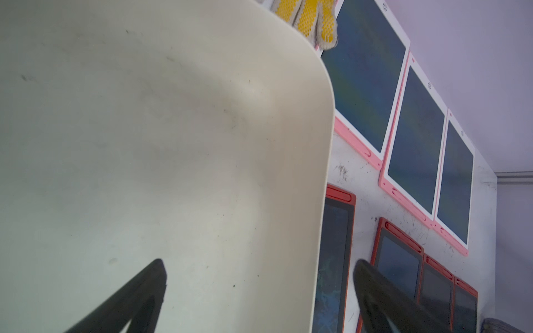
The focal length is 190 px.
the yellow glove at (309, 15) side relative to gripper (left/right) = right
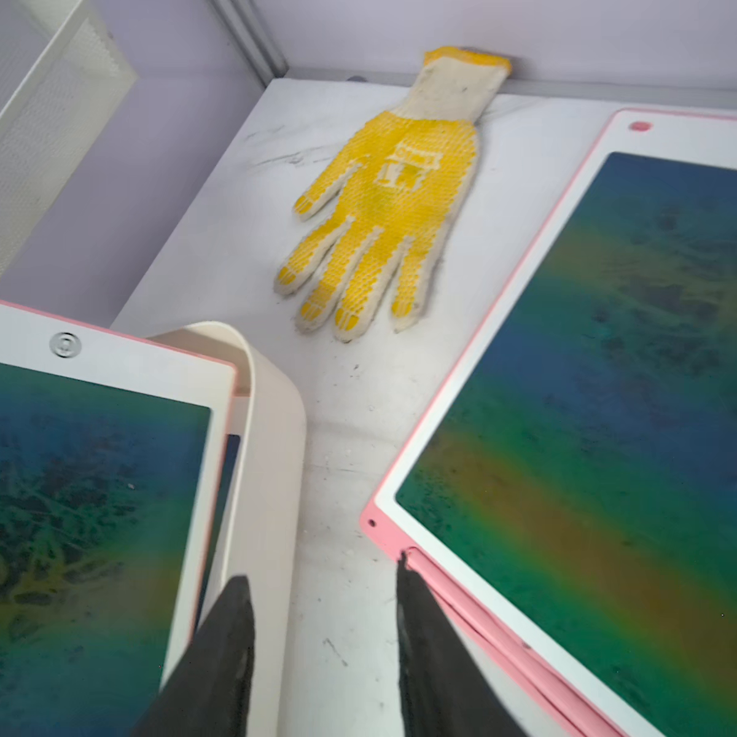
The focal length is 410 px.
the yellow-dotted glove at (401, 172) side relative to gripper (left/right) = right
